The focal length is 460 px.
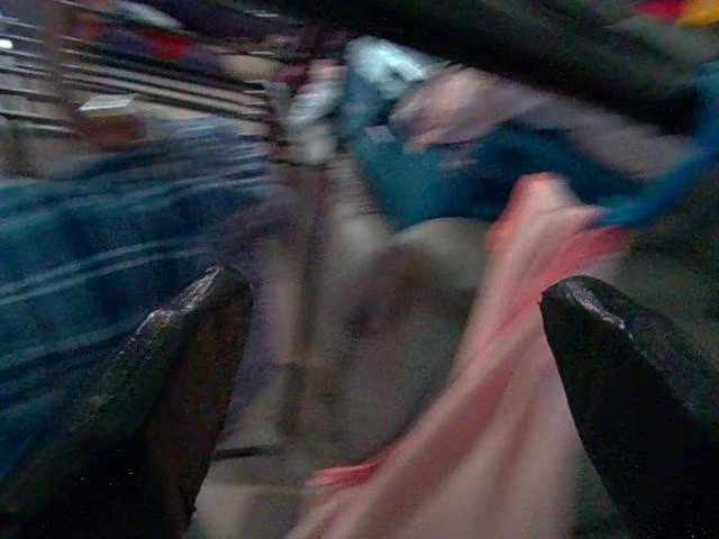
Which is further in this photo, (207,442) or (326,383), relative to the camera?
(326,383)

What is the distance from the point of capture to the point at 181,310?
0.08 m

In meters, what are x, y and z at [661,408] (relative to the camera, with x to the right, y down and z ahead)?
(0.043, 0.021, 0.065)

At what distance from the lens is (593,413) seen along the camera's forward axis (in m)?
0.08

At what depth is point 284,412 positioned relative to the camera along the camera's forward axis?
98.5 cm

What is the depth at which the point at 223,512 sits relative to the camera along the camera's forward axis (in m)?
0.81

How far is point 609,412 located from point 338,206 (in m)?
0.88

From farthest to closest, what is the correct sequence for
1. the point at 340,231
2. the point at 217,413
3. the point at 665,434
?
the point at 340,231 → the point at 217,413 → the point at 665,434

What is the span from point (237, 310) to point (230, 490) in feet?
2.89

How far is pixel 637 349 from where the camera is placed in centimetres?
6.9

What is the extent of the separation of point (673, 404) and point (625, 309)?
0.02 meters

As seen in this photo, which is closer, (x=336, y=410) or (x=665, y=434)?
(x=665, y=434)

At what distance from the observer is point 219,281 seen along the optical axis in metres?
0.09

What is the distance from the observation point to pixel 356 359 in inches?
34.33

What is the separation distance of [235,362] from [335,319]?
778 mm

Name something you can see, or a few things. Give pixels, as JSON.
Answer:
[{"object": "coral-pink garment", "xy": [494, 405]}]

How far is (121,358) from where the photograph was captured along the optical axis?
0.218 feet

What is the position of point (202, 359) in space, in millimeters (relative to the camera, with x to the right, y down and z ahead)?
(-25, 16, 74)
